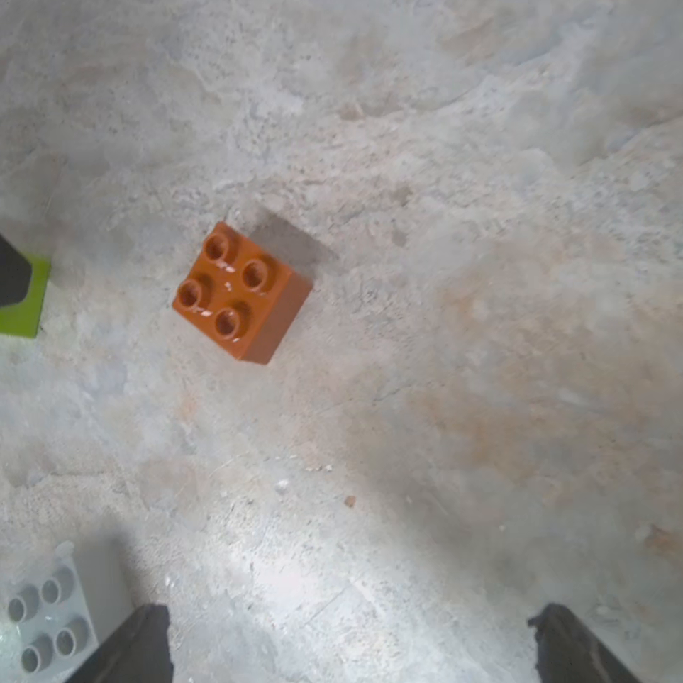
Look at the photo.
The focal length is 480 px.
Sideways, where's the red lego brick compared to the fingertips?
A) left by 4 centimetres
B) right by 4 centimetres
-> A)
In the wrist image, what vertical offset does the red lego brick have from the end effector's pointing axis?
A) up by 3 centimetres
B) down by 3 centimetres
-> A)
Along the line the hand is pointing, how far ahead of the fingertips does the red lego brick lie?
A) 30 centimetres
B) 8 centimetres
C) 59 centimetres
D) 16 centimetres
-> B)
